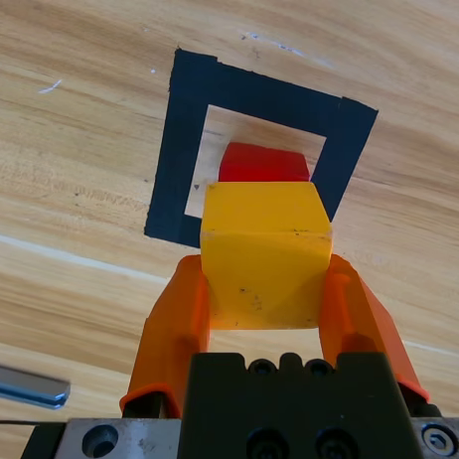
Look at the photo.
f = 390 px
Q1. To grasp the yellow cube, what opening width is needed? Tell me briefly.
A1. A gripper closing on the yellow cube needs an opening of about 4.1 cm.

